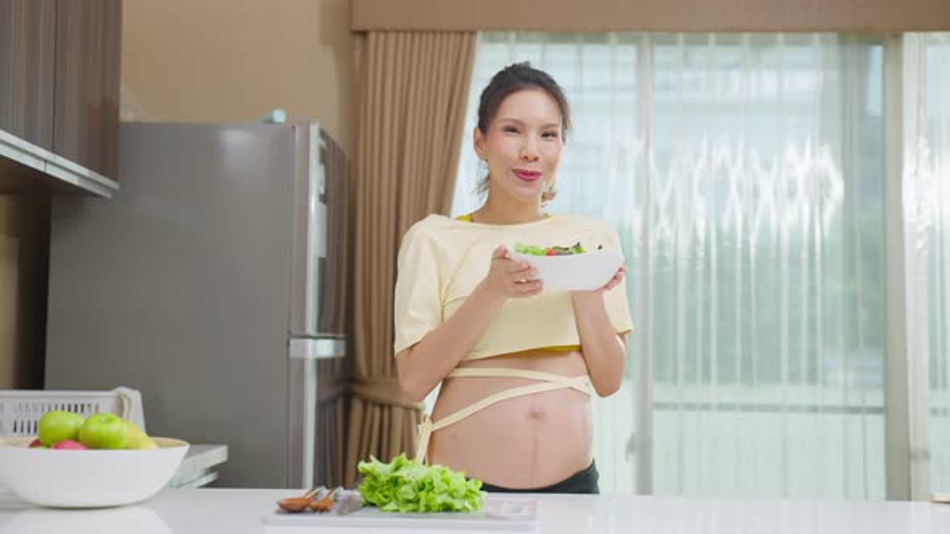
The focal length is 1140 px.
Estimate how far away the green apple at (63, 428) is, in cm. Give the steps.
Edge pixels: (37, 425), (82, 425)
True size ≈ 5.6 cm
Size in the image = 82 − 37 = 45 px
Distance from the camera = focal length × true size / size in the image = 1140 × 5.6 / 45 = 141.9 cm
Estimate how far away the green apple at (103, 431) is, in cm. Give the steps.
Edge pixels: (78, 431), (129, 431)
True size ≈ 6.3 cm
Size in the image = 129 − 78 = 51 px
Distance from the camera = focal length × true size / size in the image = 1140 × 6.3 / 51 = 140.8 cm
